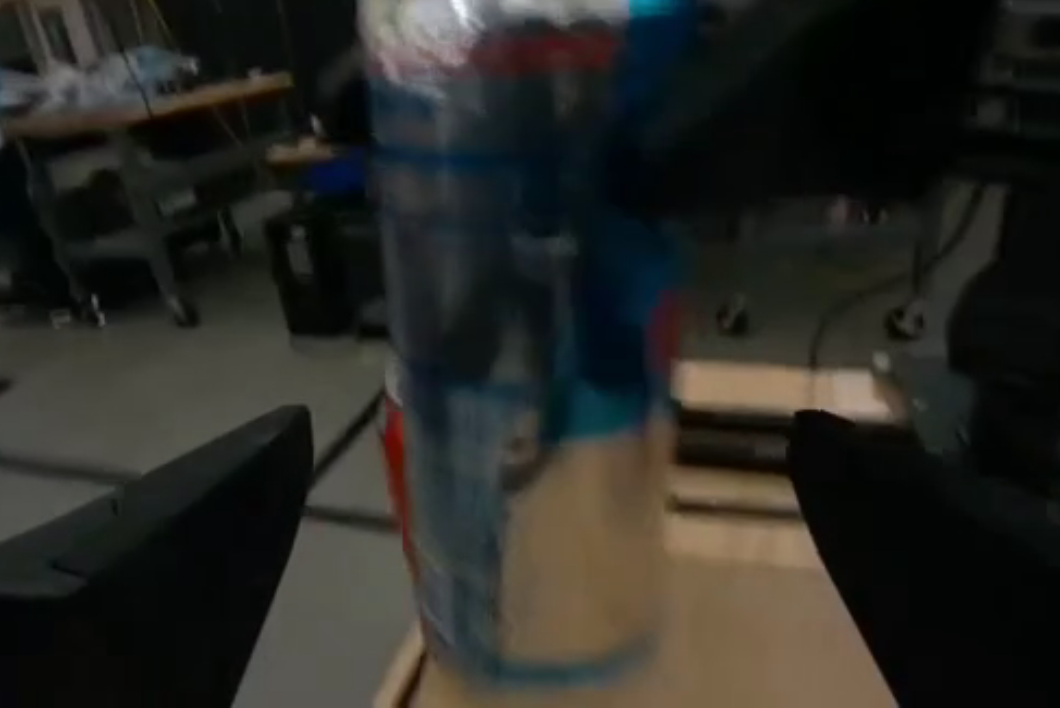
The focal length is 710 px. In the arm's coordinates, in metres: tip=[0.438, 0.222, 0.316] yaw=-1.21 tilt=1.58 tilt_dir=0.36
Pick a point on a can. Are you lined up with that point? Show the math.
Can: pixel (523, 316)
Spot straight below the gripper: (559, 445)
Error right in the image ≈ -0.003 m
Error up in the image ≈ 0.000 m
Image right, in the arm's axes = (cos(yaw), sin(yaw)) = (cos(-1.21), sin(-1.21)) = (0.353, -0.936)
Image up, in the arm's axes = (-sin(yaw), cos(yaw)) = (0.936, 0.353)
Move = error right · image right + error up · image up = -0.003 · (0.353, -0.936) + 0.000 · (0.936, 0.353) = (-0.001, 0.003) m
New position = tip + move = (0.438, 0.222) + (-0.001, 0.003) = (0.437, 0.225) m
Length of the move = √((-0.001)² + 0.003²) = 0.003 m
Lined up (within 0.02 m)? 0.003 < 0.02, so yes
